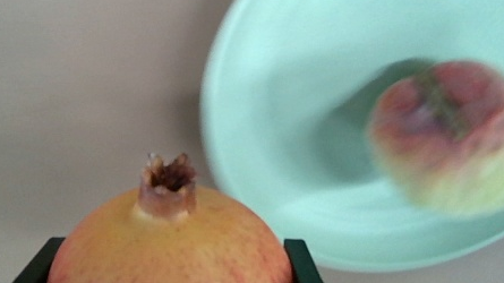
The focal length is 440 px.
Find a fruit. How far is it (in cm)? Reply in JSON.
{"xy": [172, 275], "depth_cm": 10.9}
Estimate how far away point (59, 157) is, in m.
0.27
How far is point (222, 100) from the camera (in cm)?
23.4
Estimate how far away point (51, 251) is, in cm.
13.9
